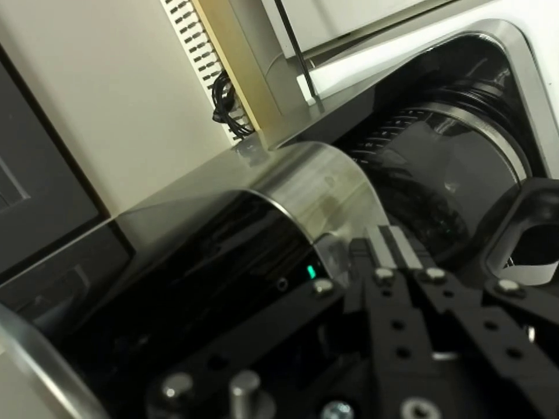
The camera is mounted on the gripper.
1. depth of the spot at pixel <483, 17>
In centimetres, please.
It's 33.4 centimetres away.
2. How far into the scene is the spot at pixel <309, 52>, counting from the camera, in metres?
About 0.664 metres.
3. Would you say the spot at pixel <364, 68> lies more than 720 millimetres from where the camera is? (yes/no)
No.
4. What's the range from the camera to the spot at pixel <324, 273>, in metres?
0.157 metres from the camera.
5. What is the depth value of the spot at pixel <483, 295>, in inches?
That's 4.8 inches.
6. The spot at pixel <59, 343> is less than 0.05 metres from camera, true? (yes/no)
No.
